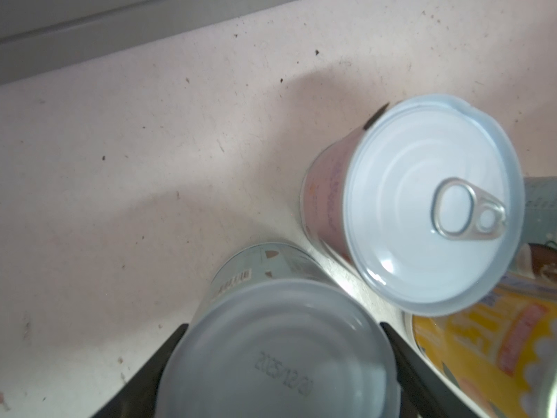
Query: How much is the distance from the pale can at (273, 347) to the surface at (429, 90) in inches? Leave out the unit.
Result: 6.6
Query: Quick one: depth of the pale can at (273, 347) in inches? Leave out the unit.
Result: 2.8
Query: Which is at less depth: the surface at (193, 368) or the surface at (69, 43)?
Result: surface at (193, 368)
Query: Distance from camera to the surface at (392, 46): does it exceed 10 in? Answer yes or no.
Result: no
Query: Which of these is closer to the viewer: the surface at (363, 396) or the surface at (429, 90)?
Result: surface at (363, 396)
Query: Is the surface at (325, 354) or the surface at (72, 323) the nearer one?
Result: surface at (325, 354)
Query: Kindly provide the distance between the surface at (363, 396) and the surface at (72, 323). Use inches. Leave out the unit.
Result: 5.6
